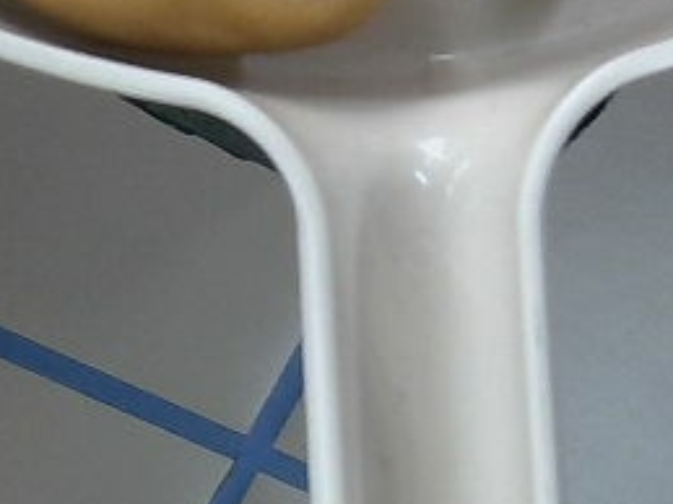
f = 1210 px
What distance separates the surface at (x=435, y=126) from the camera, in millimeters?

158

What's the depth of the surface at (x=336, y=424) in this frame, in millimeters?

142

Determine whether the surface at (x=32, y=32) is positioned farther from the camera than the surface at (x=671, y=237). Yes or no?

No

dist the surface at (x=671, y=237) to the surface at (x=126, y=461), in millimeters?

220

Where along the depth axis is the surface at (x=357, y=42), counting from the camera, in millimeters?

184

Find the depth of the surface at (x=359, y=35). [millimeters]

185

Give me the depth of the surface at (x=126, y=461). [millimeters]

443

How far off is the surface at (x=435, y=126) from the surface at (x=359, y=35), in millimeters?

33

